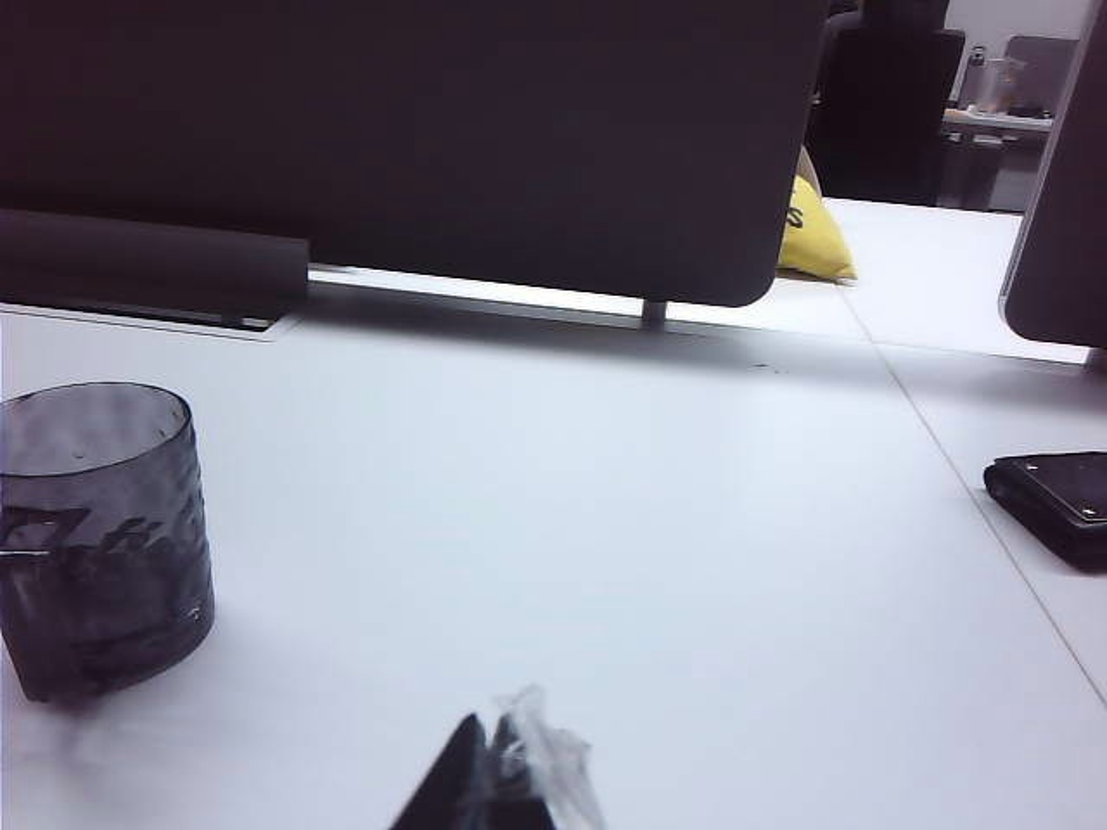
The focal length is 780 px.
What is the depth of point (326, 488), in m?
0.445
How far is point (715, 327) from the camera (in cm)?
74.3
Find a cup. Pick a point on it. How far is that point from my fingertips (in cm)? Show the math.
Where the fingertips would meet: at (489, 718), depth: about 9.6 cm
Cup: at (102, 538), depth: about 27.7 cm
Forward = object depth - fingertip depth = 27.7 - 9.6 = 18.1 cm
Right of the fingertips: about -15.2 cm
Down from the fingertips: about 0.7 cm
Total distance = sqrt(forward^2 + right^2 + down^2) = sqrt(18.1^2 + (-15.2)^2 + 0.7^2) = 23.6 cm
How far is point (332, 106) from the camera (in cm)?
68.4
